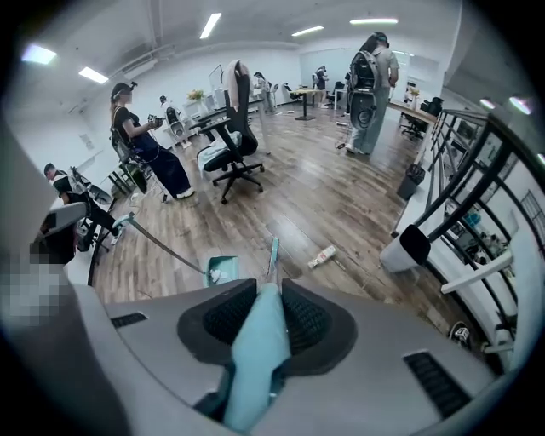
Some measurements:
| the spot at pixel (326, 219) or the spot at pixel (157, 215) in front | the spot at pixel (326, 219) |
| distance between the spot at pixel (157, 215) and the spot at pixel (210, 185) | 3 feet |
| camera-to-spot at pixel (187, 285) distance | 3 feet |
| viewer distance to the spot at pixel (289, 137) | 7 feet |
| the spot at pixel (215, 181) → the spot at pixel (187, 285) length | 4 feet |
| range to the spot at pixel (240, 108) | 3 feet |
